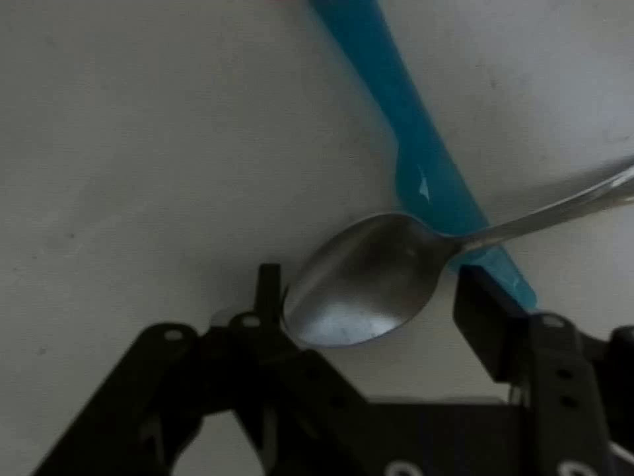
Roughly how far is the teal-blue utensil at (419, 139) from the metal spoon at (384, 278) in the actual scene?
Roughly 5.0 cm.

How far apart are the spot at pixel (378, 83) and the spot at pixel (345, 121) in real space, point to point?
Roughly 1.7 cm in a straight line.

Of the spot at pixel (629, 220) and the spot at pixel (345, 121), which has the smaller depth?
The spot at pixel (345, 121), it seems.

How far into the scene is the metal spoon at (384, 278), counting from the camera?
The camera is 16.7 cm from the metal spoon at (384, 278).

In terms of distance from the camera, does the spot at pixel (599, 264) exceed the spot at pixel (596, 412)?
yes

depth from camera for the spot at pixel (498, 48)
I'd estimate 17.5 cm.

Is the spot at pixel (547, 170) more than 9.4 cm from where the picture was taken?
yes

